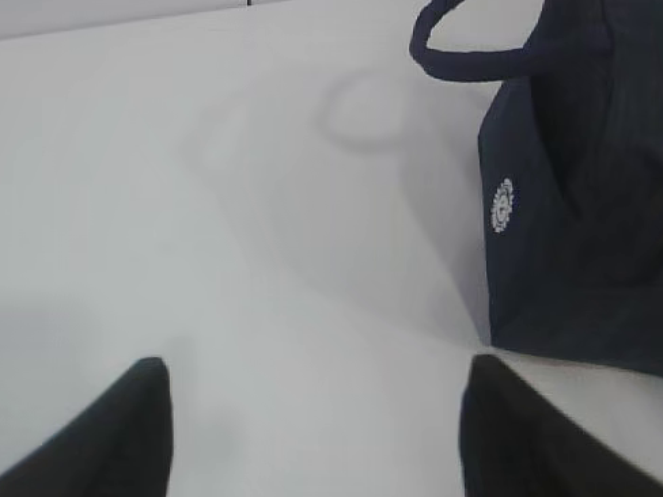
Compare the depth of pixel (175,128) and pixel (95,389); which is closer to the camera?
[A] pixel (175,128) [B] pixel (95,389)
B
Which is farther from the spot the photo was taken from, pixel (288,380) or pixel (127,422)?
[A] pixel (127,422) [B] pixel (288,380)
B
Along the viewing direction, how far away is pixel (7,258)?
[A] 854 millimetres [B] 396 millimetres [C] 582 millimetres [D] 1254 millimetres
B
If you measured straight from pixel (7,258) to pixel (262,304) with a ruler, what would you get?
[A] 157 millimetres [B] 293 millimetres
A
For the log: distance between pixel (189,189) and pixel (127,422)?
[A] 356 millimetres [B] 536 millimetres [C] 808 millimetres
A
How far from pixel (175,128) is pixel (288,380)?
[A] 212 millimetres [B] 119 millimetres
A
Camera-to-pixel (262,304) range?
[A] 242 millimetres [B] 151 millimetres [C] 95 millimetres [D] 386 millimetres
D
